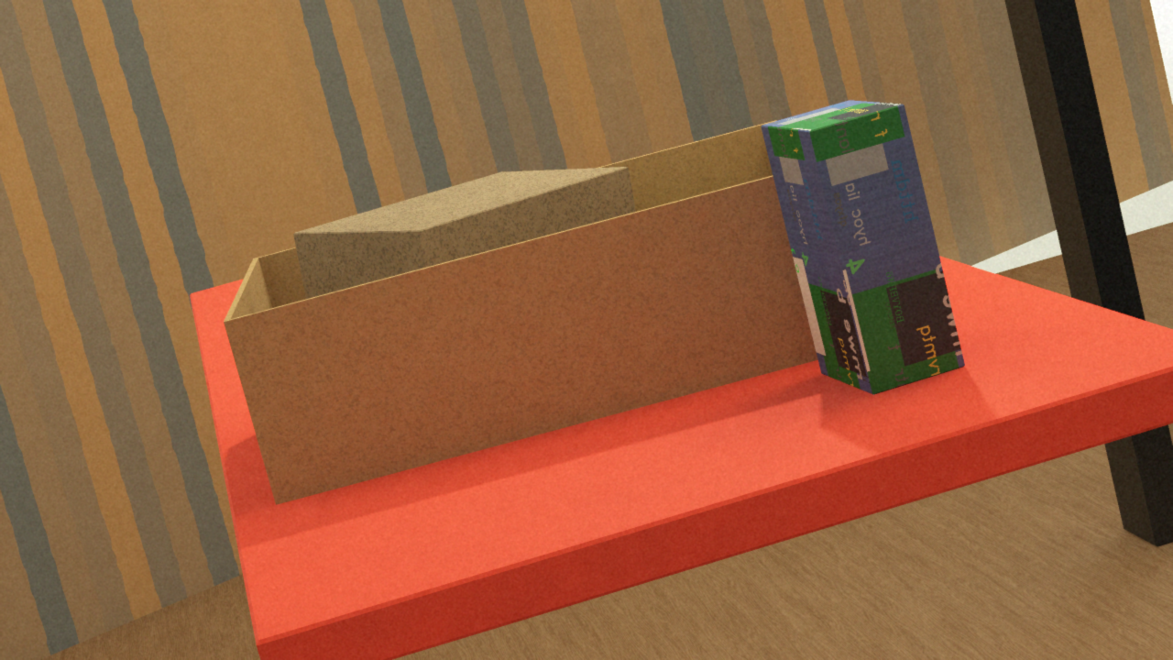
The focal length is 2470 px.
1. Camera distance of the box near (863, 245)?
141 centimetres
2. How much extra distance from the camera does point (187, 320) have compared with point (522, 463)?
366 centimetres
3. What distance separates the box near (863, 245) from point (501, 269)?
24 centimetres
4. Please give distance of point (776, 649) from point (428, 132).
201 centimetres
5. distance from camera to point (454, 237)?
159 centimetres
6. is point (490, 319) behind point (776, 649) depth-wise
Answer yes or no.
no
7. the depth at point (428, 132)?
550 centimetres
